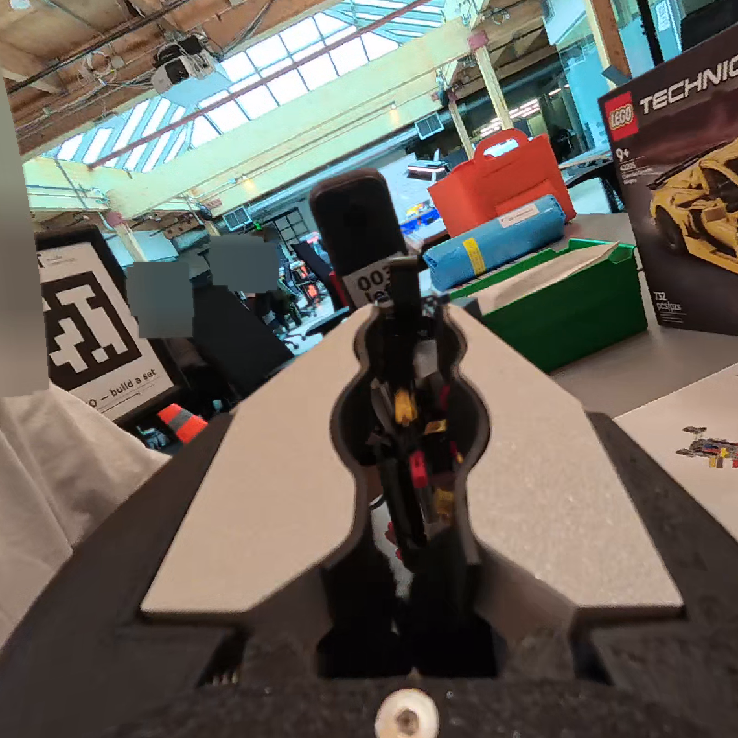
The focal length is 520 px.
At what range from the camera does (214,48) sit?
15.813 feet

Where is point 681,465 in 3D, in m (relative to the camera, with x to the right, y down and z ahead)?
(0.224, 0.068, 0.350)

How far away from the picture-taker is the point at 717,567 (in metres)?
0.064

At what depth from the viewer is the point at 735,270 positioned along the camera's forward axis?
446mm

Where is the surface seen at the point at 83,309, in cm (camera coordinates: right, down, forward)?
(-41.8, -9.0, 82.9)

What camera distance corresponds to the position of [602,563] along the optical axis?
2.60 inches

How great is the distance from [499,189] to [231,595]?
1.534m

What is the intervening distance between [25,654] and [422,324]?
0.359 ft

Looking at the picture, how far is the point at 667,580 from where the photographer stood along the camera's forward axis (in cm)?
6.3

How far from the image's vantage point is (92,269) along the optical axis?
863mm

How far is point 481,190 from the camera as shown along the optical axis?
144.4cm

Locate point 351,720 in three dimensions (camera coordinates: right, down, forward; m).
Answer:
(-0.001, 0.034, 0.051)

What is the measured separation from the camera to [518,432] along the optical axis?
88 mm

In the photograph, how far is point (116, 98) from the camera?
5103mm
